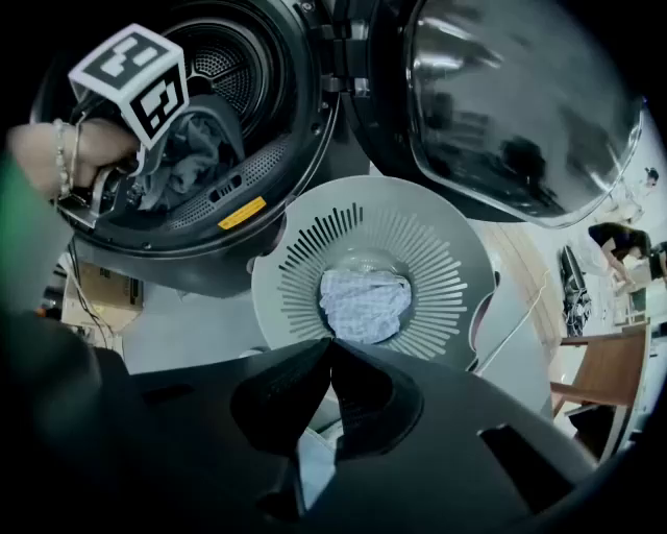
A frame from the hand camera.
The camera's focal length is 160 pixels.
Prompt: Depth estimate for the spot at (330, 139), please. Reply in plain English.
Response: Seen from the camera, the spot at (330, 139) lies at a depth of 22.4 cm.

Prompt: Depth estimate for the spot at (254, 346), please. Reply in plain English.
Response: Seen from the camera, the spot at (254, 346) lies at a depth of 46.0 cm.

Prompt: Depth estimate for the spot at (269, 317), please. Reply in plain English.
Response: Seen from the camera, the spot at (269, 317) lies at a depth of 22.1 cm.

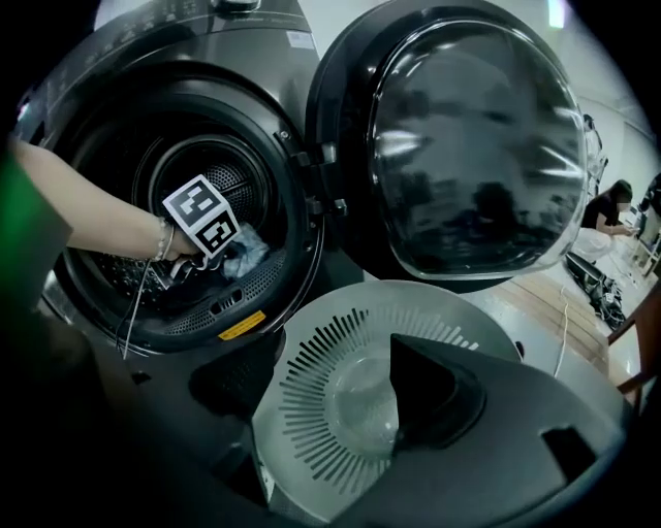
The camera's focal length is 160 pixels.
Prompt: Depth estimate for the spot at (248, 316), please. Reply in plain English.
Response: Seen from the camera, the spot at (248, 316) lies at a depth of 26.6 cm.

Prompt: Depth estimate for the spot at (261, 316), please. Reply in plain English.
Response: Seen from the camera, the spot at (261, 316) lies at a depth of 28.1 cm.

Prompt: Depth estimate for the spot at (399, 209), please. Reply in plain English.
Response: Seen from the camera, the spot at (399, 209) lies at a depth of 14.6 cm.

